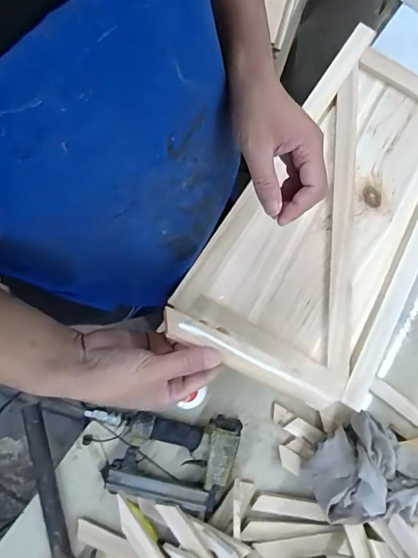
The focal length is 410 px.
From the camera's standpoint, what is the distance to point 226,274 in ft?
1.645

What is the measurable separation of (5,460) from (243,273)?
3.858 feet

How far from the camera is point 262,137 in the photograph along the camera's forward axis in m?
0.352

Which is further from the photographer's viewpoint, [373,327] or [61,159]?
[373,327]

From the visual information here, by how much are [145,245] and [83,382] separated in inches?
5.71

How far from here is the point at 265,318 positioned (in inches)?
19.56

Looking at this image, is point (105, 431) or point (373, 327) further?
point (105, 431)

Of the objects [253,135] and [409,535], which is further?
[409,535]

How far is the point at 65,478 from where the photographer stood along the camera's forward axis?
0.672 m

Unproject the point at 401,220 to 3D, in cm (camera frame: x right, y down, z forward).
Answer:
(25.1, -7.6, 51.5)

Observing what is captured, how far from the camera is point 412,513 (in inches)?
21.67

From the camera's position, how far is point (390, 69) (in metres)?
0.550

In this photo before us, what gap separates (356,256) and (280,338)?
14.0cm

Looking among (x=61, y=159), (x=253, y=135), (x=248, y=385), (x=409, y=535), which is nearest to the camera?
(x=61, y=159)

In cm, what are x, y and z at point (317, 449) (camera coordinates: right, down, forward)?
(17.2, 26.8, 64.3)

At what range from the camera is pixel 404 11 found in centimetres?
80.2

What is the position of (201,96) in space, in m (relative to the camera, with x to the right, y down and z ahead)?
(-0.005, -0.150, 0.337)

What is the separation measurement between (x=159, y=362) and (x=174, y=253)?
136 millimetres

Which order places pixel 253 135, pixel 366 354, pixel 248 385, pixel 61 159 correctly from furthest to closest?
1. pixel 248 385
2. pixel 366 354
3. pixel 253 135
4. pixel 61 159

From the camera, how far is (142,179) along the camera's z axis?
0.342 metres

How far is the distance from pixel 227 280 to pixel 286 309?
8.1 cm

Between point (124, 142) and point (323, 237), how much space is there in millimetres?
299

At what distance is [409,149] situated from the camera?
1.721ft
